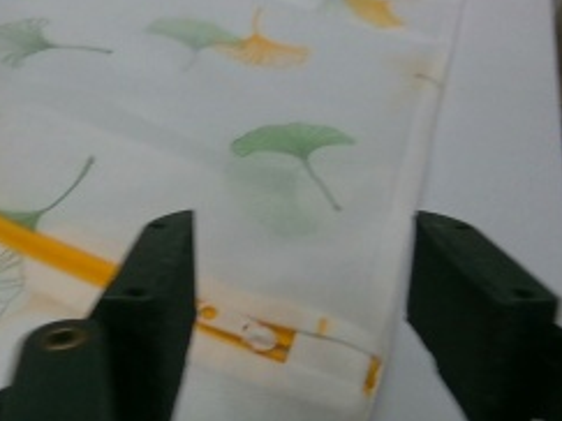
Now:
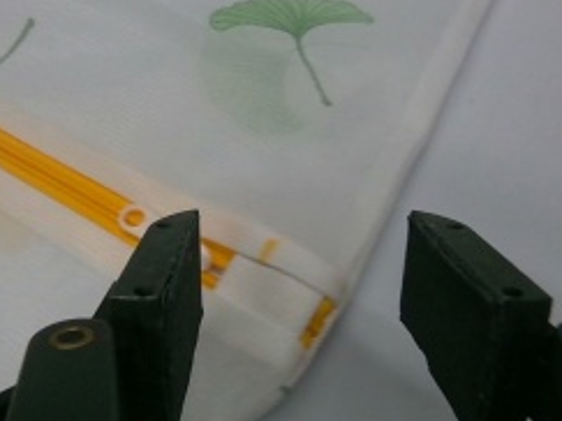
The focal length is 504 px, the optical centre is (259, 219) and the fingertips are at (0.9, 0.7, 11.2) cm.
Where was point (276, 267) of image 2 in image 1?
[331, 338]
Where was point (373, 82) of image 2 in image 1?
[366, 189]
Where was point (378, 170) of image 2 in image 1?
[385, 256]
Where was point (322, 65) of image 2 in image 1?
[327, 180]
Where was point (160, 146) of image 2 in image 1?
[213, 253]
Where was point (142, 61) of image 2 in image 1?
[184, 185]
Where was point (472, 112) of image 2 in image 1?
[440, 205]
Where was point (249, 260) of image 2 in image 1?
[308, 336]
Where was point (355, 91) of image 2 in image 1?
[354, 197]
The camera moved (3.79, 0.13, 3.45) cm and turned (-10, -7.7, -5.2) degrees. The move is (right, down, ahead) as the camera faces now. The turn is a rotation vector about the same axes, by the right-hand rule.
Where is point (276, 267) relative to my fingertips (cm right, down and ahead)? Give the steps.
In image 1: (331, 338)
Lens distortion: small
With the camera's turn undone = (331, 338) rotated by (10, 7.7, 5.2) degrees = (392, 259)
Shift in x = 392 - 276 = 116 px
Pixels from centre = 392 - 259 = 133 px
Depth = (focal length × move right - pixels from centre × move ahead) / shift = (504 × 3.79 - 133 × 3.45) / 116 = (1910.16 - 458.85) / 116 = 1451.31 / 116 = 12.5 cm
Right of the camera = (x - centre x) × depth / focal length = (276 - 259) × 12.5 / 504 = 0.4 cm
Down from the camera = (y - centre y) × depth / focal length = (267 - 219) × 12.5 / 504 = 1.2 cm
From the fingertips = (right, down, depth) - fingertips = (0.4, 1.2, 12.5) - (0.9, 0.7, 11.2) = (-0.5, 0.5, 1.3) cm
If I closed now, would that point be between the fingertips? maybe
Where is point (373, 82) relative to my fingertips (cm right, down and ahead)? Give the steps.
In image 1: (366, 189)
Lens distortion: small
With the camera's turn undone = (366, 189) rotated by (10, 7.7, 5.2) degrees = (450, 110)
Shift in x = 450 - 373 = 77 px
Pixels from centre = 450 - 259 = 191 px
Depth = (focal length × move right - pixels from centre × move ahead) / shift = (504 × 3.79 - 191 × 3.45) / 77 = (1910.16 - 658.95) / 77 = 1251.21 / 77 = 16.2 cm
Right of the camera = (x - centre x) × depth / focal length = (373 - 259) × 16.2 / 504 = 3.7 cm
Down from the camera = (y - centre y) × depth / focal length = (82 - 219) × 16.2 / 504 = -4.4 cm
From the fingertips = (right, down, depth) - fingertips = (3.7, -4.4, 16.2) - (0.9, 0.7, 11.2) = (2.8, -5.1, 5.0) cm
If I closed now, would that point be between the fingertips? no
